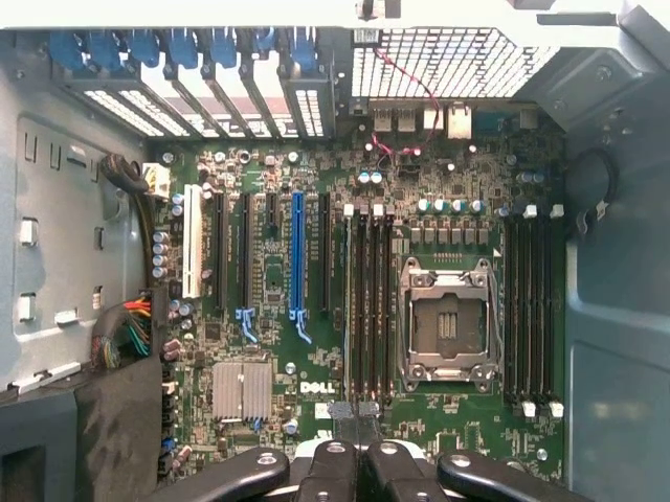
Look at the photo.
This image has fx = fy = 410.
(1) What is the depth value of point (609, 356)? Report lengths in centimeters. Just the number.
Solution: 27.0
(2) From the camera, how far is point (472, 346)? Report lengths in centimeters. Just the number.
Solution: 32.1
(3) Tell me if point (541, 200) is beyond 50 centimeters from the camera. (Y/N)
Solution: N
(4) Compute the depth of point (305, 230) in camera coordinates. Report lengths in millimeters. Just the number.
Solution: 327
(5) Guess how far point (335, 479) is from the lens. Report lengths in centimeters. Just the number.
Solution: 8.1
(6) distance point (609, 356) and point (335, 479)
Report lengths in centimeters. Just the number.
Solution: 26.3
